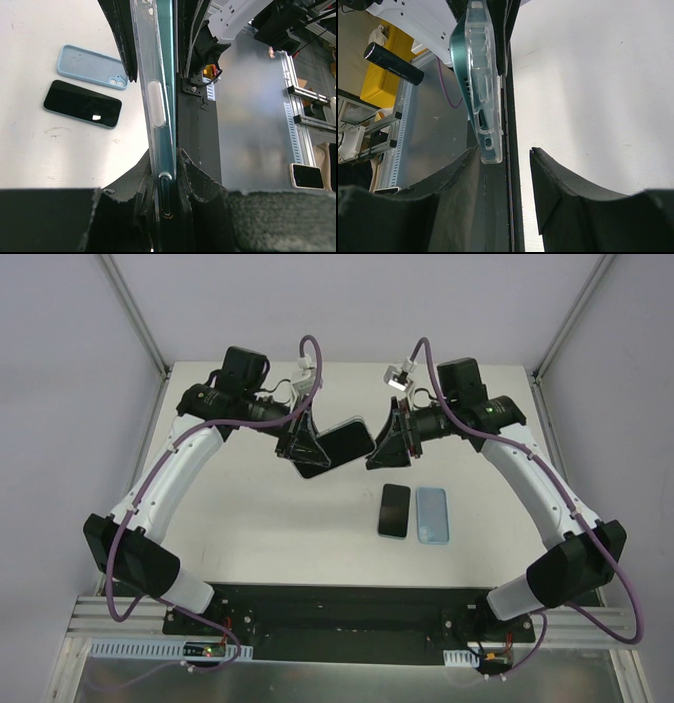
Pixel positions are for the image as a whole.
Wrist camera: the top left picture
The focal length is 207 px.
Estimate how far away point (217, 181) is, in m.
0.53
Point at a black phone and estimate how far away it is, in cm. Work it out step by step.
Position in the image: (83, 103)
Opposite edges: (48, 93), (118, 114)
Apparent size = sqrt((118 - 48)^2 + (114 - 93)^2) = 73 px
Real size ≈ 14.4 cm
Distance from the camera = focal length * real size / apparent size = 207 * 14.4 / 73 = 40.8 cm
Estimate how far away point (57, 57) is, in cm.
43.3
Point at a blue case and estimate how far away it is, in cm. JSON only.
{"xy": [92, 67], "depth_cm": 45.7}
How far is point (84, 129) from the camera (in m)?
0.42
